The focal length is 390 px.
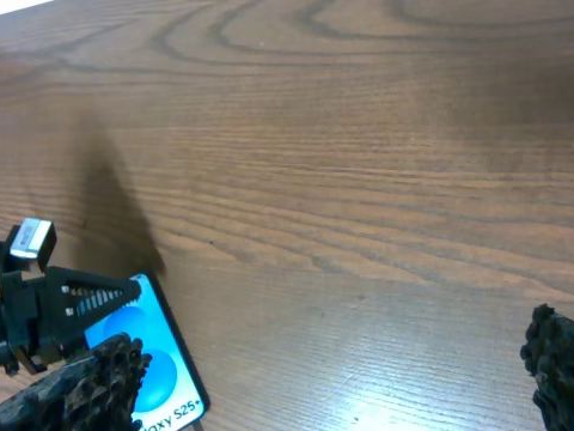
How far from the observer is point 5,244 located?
37.2 centimetres

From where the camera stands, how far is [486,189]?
28.5cm

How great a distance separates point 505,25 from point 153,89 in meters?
0.37

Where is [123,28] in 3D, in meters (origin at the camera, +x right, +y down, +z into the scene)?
(-0.209, -0.241, 0.514)

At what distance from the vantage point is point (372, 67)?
344 millimetres

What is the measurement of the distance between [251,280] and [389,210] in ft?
0.47

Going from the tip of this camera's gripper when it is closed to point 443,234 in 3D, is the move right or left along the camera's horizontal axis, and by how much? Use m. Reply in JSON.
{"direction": "right", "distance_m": 0.115}

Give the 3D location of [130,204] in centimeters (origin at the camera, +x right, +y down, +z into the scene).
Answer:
(-17.6, -1.3, 45.6)

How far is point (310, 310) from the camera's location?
336 millimetres

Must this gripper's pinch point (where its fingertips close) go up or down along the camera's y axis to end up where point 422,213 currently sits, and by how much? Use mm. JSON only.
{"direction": "up", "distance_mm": 36}

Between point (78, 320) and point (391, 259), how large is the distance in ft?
0.88

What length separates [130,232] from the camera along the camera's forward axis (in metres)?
0.45

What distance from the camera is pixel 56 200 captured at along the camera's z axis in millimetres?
518

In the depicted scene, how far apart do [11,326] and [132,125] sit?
25.1 cm

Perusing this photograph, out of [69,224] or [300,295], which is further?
[69,224]

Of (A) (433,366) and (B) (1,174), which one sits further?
(B) (1,174)

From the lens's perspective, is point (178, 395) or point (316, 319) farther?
point (178, 395)

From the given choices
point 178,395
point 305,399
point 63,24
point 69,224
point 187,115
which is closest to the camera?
point 305,399

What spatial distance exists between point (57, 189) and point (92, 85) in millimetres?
142

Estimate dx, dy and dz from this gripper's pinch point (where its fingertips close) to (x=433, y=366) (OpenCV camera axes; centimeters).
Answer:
(10.3, 7.9, 18.8)

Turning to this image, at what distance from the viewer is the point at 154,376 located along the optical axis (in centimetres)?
37.5

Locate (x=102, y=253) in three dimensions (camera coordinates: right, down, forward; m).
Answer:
(-0.212, 0.044, 0.465)

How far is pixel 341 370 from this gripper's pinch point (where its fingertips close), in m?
0.24

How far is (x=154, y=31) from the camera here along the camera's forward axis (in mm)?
485

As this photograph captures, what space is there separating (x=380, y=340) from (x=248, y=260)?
0.14m

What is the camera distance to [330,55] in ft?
1.20

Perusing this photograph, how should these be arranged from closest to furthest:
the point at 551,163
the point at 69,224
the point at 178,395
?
1. the point at 551,163
2. the point at 178,395
3. the point at 69,224
